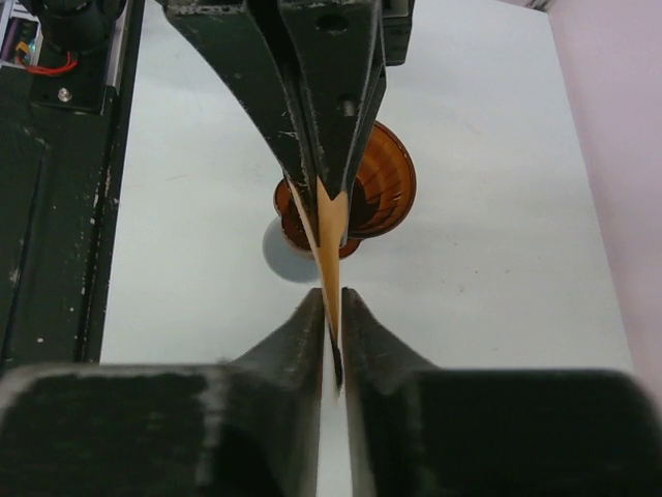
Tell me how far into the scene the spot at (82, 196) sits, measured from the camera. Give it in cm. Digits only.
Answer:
44.1
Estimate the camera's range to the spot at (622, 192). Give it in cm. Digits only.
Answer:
61.7
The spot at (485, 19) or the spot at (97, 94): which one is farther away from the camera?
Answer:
spot at (485, 19)
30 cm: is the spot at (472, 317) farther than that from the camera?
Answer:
Yes
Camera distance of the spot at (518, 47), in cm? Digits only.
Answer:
71.7
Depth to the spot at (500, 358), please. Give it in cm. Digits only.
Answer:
52.7
